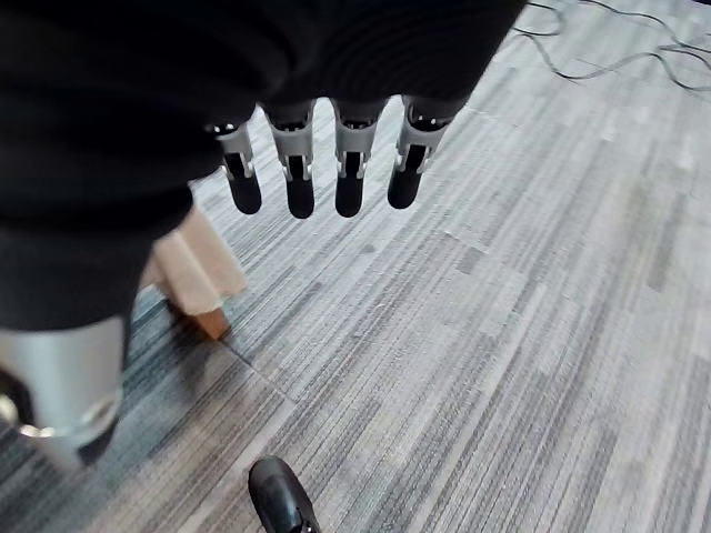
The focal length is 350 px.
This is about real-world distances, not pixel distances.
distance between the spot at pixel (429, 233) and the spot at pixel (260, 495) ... 58.2 centimetres
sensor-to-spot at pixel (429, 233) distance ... 76.9 centimetres
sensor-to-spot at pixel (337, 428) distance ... 57.4 centimetres
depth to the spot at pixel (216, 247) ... 55.6 centimetres
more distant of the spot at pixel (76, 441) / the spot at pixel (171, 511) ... the spot at pixel (171, 511)
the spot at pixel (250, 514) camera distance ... 51.5 centimetres
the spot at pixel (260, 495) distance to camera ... 49.1 centimetres
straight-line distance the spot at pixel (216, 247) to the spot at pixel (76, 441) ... 40.9 centimetres
